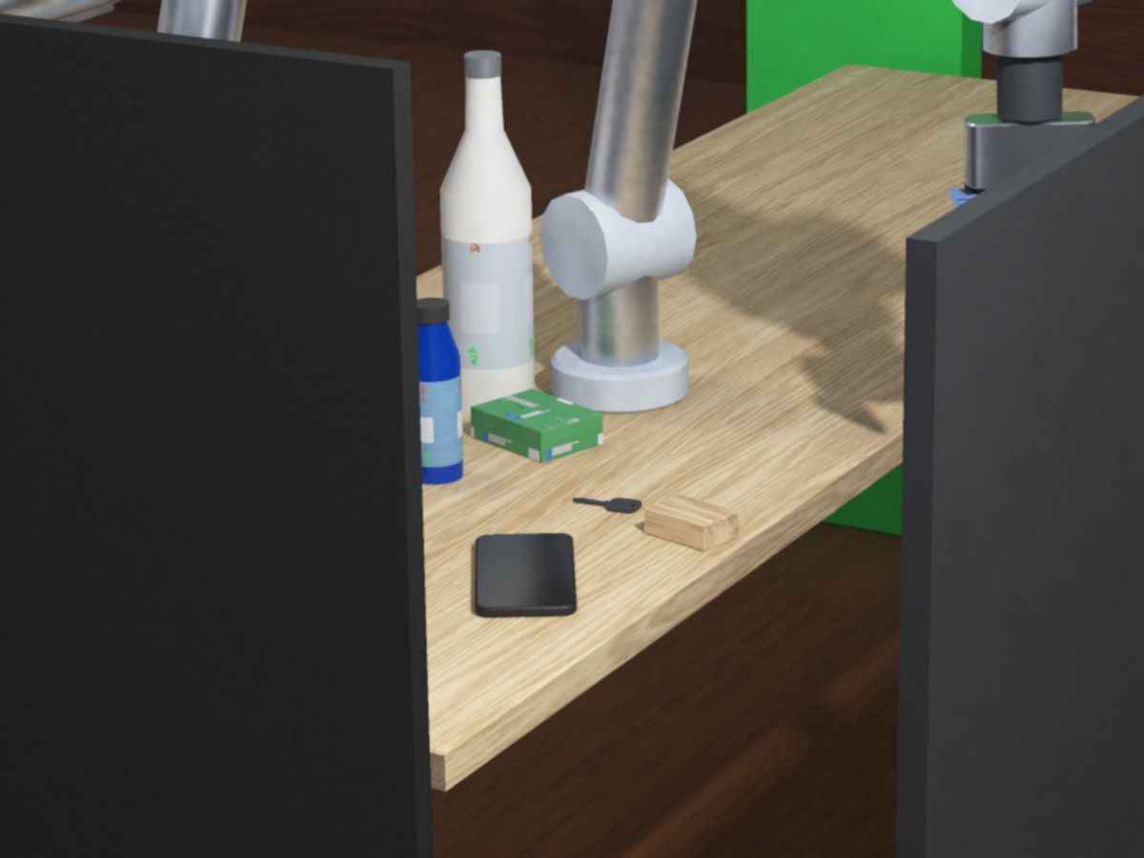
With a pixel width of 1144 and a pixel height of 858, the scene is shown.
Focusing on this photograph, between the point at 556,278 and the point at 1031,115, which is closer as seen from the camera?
the point at 1031,115

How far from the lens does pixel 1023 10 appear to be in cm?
264.2

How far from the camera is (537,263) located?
11.617 ft

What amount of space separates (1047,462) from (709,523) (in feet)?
1.573

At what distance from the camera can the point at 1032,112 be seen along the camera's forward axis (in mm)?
2686

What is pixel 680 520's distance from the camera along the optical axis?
2.815 meters

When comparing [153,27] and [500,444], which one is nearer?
[500,444]

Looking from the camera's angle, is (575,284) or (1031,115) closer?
(1031,115)

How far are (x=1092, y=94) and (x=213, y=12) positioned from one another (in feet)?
4.792

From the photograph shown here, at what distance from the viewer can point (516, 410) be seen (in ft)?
9.984

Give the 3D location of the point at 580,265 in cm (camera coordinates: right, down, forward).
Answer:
(0.7, -13.6, 309.1)

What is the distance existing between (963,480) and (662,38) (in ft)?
2.756

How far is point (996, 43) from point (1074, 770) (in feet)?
1.762

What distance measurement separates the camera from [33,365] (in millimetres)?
2467

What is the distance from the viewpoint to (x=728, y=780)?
3.862m

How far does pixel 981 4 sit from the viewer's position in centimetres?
265.6

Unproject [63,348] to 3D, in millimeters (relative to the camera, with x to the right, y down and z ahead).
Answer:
(-336, -53, 2450)

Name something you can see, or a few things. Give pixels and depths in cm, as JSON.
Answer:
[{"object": "key", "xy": [613, 504], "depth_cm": 289.9}, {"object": "box", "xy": [537, 425], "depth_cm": 300.6}]
